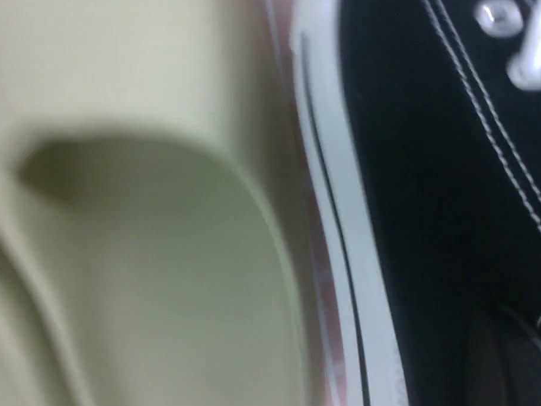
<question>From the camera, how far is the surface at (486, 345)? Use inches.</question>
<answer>4.0 in</answer>
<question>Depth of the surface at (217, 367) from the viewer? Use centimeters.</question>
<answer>22.1 cm</answer>
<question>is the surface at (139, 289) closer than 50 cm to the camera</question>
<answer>yes</answer>
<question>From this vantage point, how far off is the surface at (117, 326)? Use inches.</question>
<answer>8.6 in</answer>
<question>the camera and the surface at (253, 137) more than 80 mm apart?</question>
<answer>yes</answer>
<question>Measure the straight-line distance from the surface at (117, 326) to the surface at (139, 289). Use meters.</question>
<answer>0.017 m</answer>
